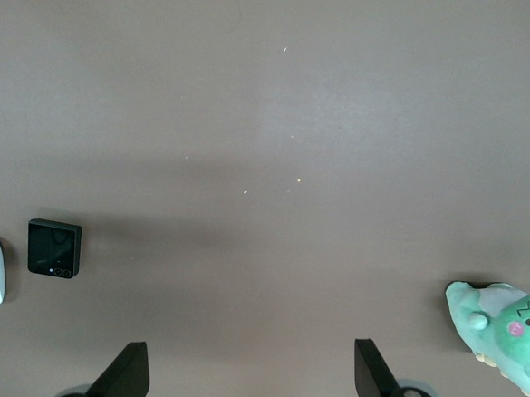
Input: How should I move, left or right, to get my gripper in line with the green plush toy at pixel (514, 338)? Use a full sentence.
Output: To bring the tool in line with the green plush toy at pixel (514, 338), nudge it right.
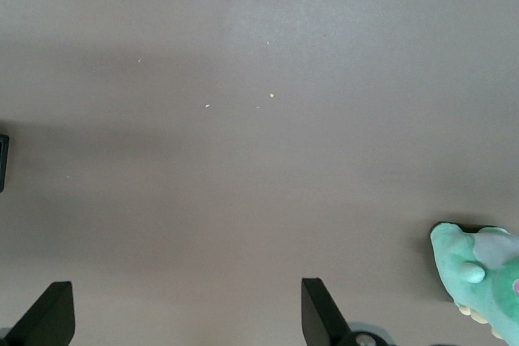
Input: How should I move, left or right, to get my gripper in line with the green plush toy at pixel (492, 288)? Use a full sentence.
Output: To bring the tool in line with the green plush toy at pixel (492, 288), nudge it right.
